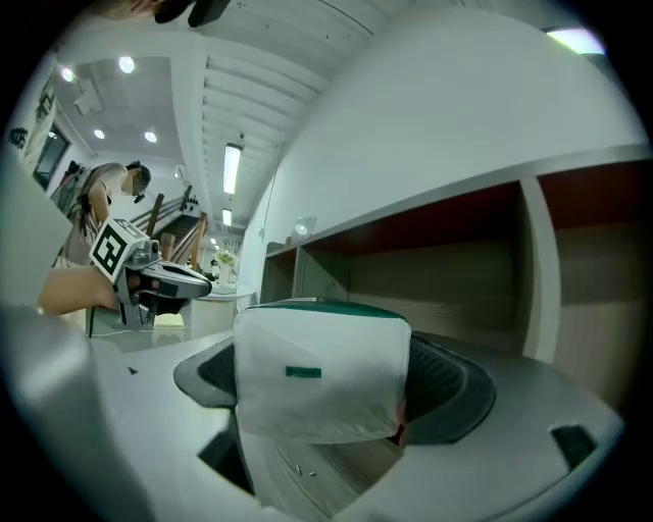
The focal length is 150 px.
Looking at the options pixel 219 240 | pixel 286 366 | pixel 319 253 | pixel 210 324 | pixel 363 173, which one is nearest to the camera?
pixel 286 366

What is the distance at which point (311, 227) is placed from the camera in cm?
48.6

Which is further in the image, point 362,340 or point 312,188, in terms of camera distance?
point 312,188

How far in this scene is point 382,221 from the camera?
15.6 centimetres

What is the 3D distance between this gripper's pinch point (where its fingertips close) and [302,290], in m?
0.18

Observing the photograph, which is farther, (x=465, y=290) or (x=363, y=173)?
(x=363, y=173)

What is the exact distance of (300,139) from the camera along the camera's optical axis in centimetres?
105.0

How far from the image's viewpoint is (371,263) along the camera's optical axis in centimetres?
30.8

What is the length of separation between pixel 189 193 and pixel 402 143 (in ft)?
22.47

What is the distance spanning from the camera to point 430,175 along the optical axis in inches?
8.71

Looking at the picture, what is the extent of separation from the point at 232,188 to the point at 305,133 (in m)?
1.90

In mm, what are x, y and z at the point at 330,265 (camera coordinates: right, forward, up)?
(8, 327, -15)

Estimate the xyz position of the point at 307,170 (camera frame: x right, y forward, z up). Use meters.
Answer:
(-0.099, 0.737, 0.461)

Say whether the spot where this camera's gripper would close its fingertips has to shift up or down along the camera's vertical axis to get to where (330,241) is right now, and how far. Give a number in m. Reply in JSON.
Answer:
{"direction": "up", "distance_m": 0.082}

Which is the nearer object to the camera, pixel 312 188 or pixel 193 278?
pixel 193 278

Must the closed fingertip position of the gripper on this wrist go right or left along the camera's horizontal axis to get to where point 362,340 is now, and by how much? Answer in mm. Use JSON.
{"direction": "right", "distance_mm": 23}

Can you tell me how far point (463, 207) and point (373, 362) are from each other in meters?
0.13

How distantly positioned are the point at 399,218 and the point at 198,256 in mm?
4851

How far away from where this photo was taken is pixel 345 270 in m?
0.35

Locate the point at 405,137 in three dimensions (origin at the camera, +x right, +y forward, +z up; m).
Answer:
(0.176, 0.266, 0.271)

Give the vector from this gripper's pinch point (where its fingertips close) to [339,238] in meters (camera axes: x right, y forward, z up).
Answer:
(0.026, 0.125, 0.084)

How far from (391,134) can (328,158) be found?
1.053 ft

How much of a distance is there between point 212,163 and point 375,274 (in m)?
3.12

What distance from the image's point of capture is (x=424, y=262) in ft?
0.72

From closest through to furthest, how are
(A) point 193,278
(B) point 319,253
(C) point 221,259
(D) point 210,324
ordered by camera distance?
(A) point 193,278 < (B) point 319,253 < (D) point 210,324 < (C) point 221,259

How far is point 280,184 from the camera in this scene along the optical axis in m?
1.30

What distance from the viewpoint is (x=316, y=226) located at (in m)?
0.53
